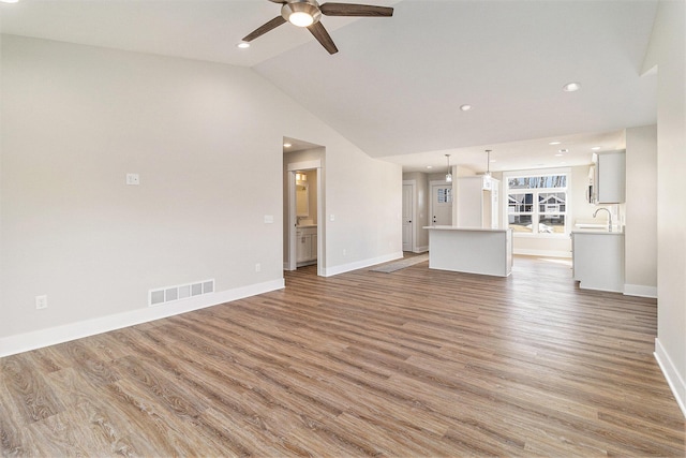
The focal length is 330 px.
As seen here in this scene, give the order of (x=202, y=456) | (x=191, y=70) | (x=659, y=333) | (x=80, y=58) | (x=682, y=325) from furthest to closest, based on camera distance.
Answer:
(x=191, y=70) > (x=80, y=58) > (x=659, y=333) > (x=682, y=325) > (x=202, y=456)

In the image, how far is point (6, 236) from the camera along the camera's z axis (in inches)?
114

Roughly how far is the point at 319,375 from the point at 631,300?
4616mm

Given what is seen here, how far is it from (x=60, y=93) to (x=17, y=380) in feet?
8.36

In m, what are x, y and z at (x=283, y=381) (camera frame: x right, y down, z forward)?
(-0.43, 1.11, 2.41)

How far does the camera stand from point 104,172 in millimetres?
3467

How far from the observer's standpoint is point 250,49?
4008 mm

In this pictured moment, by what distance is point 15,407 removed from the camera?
2.12m

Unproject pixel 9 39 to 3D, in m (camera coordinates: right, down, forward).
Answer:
(-2.93, -1.66, 2.89)

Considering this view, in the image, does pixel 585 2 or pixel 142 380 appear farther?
pixel 585 2

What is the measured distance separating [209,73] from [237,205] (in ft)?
5.79

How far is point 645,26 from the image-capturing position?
307 centimetres

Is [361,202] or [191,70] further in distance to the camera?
[361,202]

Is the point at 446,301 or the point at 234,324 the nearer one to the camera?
the point at 234,324

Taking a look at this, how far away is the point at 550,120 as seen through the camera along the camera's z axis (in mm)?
4891

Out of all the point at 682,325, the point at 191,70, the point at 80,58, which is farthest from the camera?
the point at 191,70

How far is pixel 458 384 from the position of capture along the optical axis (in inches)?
92.1

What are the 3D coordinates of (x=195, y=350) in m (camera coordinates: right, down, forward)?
(-1.33, 1.09, 2.98)

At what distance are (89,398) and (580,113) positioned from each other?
621cm

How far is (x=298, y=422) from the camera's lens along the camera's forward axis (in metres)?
1.94

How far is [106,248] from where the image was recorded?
138 inches

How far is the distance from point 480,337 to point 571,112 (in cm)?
356

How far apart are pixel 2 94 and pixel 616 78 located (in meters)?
6.24
